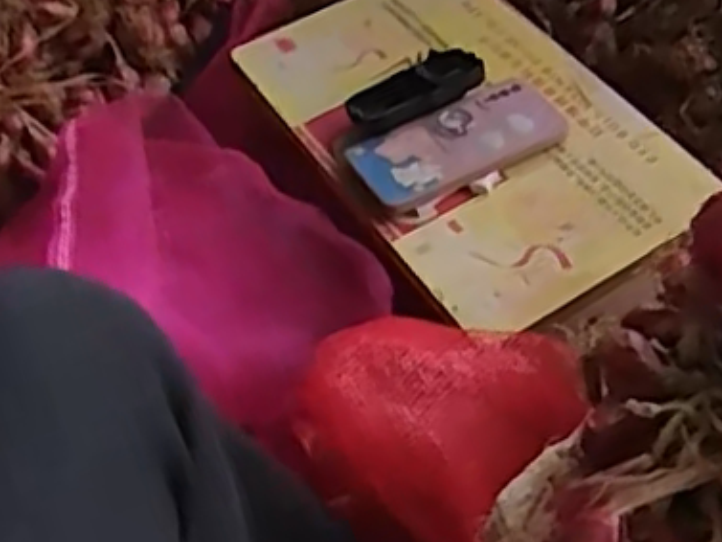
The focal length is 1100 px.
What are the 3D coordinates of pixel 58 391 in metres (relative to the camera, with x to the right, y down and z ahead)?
(-0.100, 0.040, 0.372)

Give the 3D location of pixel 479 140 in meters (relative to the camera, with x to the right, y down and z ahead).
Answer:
(0.091, -0.100, 0.836)

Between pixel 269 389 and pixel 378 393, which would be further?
pixel 269 389

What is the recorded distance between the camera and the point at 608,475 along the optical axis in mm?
438

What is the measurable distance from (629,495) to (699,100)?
656 mm

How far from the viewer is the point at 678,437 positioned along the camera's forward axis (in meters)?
0.434

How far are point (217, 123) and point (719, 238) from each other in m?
0.634

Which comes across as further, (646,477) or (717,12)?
(717,12)

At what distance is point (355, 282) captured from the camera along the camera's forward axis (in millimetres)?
777

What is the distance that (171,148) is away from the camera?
862 mm

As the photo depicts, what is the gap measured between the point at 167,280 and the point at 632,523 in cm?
49.0

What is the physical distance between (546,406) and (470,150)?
23.3 cm

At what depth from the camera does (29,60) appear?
979 millimetres

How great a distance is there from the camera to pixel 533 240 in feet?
2.593

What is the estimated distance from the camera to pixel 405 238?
803 mm

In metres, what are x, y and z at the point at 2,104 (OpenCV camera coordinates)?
(-0.306, -0.143, 0.968)

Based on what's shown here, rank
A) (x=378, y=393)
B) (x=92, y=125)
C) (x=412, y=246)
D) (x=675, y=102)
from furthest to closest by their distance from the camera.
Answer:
(x=675, y=102) > (x=92, y=125) > (x=412, y=246) > (x=378, y=393)

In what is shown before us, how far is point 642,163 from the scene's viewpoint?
2.726 feet

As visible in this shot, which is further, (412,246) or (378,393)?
(412,246)

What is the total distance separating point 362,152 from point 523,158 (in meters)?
0.123

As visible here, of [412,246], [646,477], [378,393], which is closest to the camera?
[646,477]

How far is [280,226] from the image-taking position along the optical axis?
79.4 cm

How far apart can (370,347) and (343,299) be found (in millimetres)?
117
